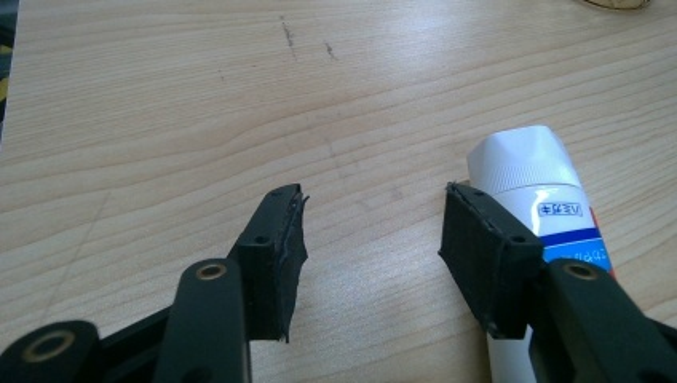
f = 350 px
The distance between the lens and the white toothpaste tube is 4.8 inches.
